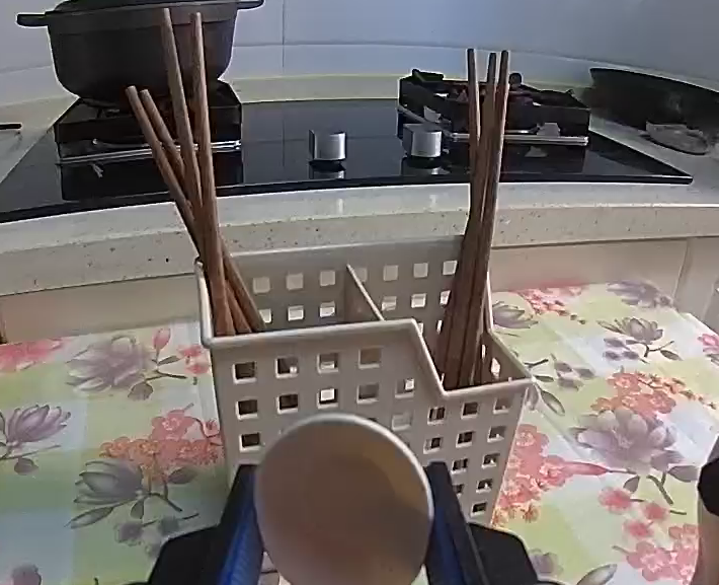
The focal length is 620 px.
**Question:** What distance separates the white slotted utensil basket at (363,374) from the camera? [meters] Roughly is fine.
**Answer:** It's about 0.26 metres away.

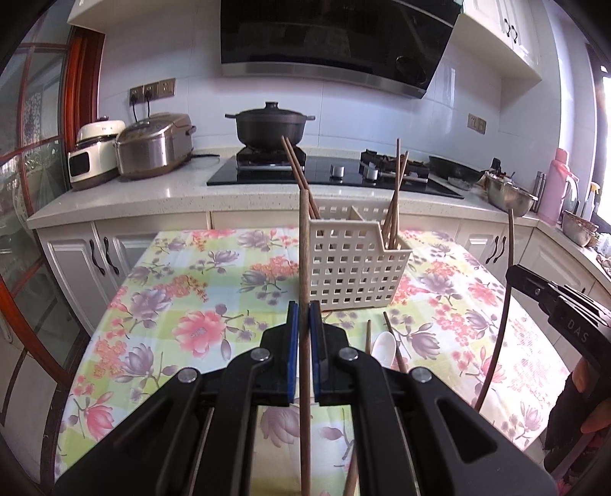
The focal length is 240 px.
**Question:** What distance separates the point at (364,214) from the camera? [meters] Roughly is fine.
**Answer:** It's about 0.35 metres away.

